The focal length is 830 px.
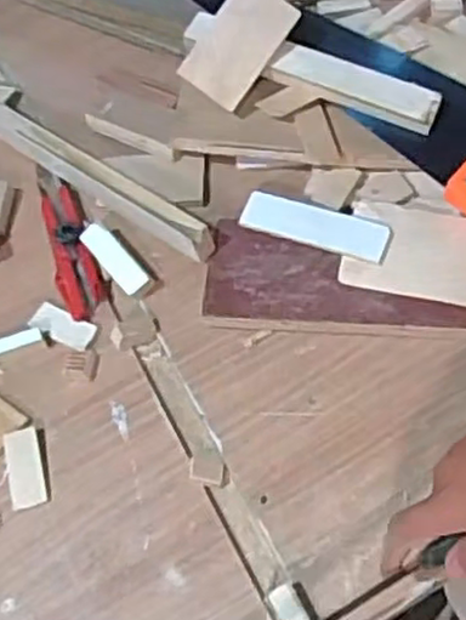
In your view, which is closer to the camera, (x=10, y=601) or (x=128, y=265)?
(x=10, y=601)

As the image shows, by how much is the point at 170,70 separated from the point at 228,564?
1.497ft

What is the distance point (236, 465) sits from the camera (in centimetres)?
61.3

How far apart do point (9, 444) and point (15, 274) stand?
0.153 metres

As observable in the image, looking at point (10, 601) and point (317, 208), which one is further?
point (317, 208)

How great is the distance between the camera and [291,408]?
62.7cm

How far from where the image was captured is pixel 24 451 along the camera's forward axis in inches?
24.75

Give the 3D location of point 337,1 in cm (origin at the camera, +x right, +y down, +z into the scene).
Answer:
(10.6, -31.3, 80.9)

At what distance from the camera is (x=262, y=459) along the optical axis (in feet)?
2.004

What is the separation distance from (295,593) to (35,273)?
0.337 metres

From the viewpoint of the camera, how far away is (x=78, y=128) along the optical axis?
2.588ft

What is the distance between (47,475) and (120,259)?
0.577ft

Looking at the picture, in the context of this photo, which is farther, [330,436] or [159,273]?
[159,273]

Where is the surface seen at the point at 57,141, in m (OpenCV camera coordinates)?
(-0.154, -0.148, 0.729)

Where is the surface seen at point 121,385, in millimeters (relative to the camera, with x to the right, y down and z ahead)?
(-84, 56, 654)

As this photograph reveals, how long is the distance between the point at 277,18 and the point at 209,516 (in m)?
0.402

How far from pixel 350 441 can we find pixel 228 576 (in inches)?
4.85

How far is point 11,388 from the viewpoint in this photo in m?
0.658

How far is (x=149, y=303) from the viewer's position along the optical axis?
0.683 meters

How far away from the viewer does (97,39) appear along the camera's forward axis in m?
0.844

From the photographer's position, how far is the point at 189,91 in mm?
704
